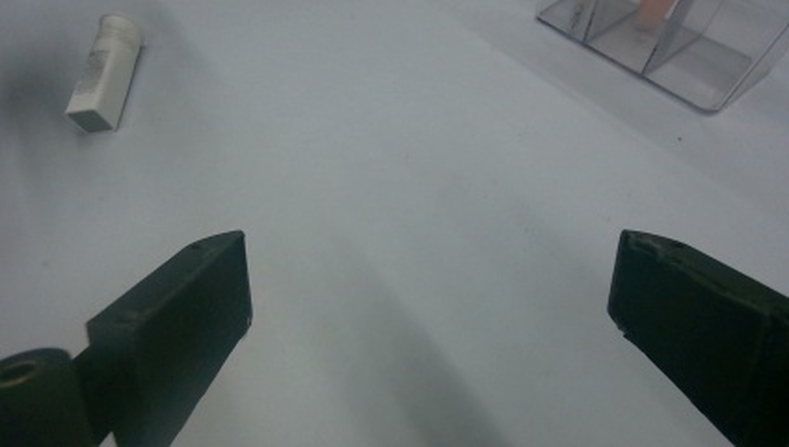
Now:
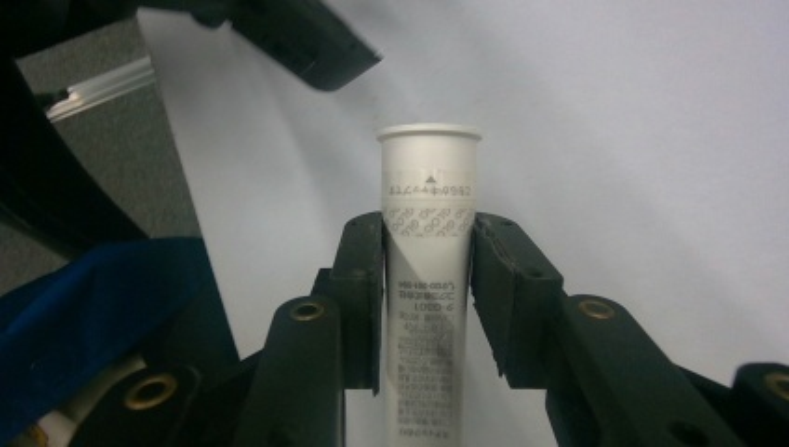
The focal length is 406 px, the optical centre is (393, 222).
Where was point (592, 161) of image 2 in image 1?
[219, 148]
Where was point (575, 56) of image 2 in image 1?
[229, 90]
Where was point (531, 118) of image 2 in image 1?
[191, 129]
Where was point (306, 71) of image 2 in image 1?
moved
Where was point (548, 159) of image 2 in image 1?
[193, 151]
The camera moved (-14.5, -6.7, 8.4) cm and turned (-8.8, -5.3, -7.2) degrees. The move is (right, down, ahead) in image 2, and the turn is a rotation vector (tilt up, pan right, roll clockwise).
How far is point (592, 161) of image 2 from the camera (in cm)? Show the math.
Same point in image 1: (219, 148)
Lens distortion: small
With the camera's turn undone = (219, 148) rotated by (8.8, 5.3, 7.2) degrees = (270, 66)
Shift in x = 270 - 592 = -322 px
Pixels from centre = 270 - 393 = -123 px
Depth = (focal length × move right - pixels from centre × move ahead) / shift = (406 × (-14.5) - (-123) × 8.4) / (-322) = (-5887 - (-1033.2)) / (-322) = -4853.8 / (-322) = 15.1 cm
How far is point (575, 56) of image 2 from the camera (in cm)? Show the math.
Same point in image 1: (229, 90)
Lens distortion: small
With the camera's turn undone = (229, 90) rotated by (8.8, 5.3, 7.2) degrees = (284, 4)
Shift in x = 284 - 575 = -291 px
Pixels from centre = 284 - 393 = -109 px
Depth = (focal length × move right - pixels from centre × move ahead) / shift = (406 × (-14.5) - (-109) × 8.4) / (-291) = (-5887 - (-915.6)) / (-291) = -4971.4 / (-291) = 17.1 cm
